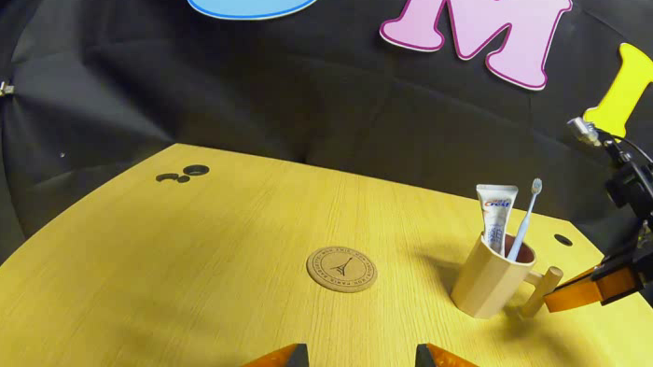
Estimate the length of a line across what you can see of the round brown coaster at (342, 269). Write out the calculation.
Physical span ≈ 9.1 cm
Edge pixels: (307, 269), (376, 269)
Span in the image = 376 - 307 = 69 px
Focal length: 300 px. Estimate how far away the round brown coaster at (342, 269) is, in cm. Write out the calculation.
Depth = focal length * physical span / span in the image = 300 * 9.1 / 69 = 39.6 cm
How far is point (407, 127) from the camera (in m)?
0.59
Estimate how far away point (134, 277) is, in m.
0.26
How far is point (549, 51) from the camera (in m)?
0.44
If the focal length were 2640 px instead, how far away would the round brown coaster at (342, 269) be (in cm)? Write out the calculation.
Depth = focal length * physical span / span in the image = 2640 * 9.1 / 69 = 348.2 cm
